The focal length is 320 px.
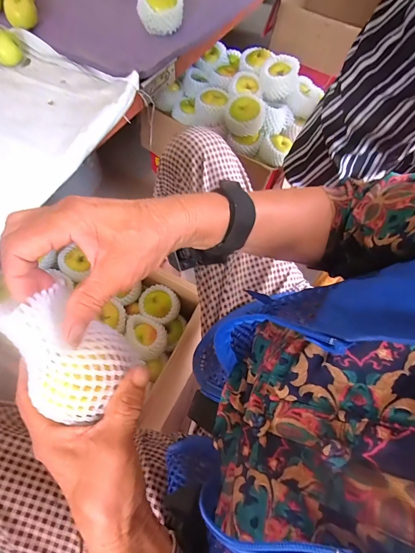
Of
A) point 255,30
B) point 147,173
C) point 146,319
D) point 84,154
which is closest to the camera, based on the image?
point 84,154

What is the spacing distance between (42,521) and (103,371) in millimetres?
187

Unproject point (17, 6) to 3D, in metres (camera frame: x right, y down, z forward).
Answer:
(-0.359, -0.506, 0.567)

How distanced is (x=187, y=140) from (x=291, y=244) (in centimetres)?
24.3

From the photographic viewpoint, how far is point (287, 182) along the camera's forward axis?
616 millimetres

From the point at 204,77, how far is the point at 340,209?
0.648m

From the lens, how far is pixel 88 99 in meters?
0.539

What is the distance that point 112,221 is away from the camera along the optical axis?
0.214 meters

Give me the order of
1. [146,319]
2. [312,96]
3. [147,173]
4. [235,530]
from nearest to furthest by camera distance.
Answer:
1. [235,530]
2. [146,319]
3. [312,96]
4. [147,173]

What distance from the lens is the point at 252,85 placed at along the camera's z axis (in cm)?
72.2

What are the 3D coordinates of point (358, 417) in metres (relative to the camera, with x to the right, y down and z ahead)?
(0.082, 0.078, 0.185)

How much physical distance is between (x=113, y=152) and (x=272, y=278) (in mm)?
694

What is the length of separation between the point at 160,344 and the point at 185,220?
38.3 cm

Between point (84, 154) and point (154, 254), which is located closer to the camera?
point (154, 254)

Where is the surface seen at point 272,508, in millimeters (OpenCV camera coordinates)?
(36, 136, 190)

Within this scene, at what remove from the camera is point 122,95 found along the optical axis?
51.4 cm

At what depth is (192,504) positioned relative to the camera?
28.0cm

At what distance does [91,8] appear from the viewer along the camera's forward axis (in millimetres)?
640

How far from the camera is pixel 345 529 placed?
0.524 ft

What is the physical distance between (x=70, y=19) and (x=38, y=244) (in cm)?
67.4

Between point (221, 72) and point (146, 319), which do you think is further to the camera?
point (221, 72)

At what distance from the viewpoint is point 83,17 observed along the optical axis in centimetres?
62.5
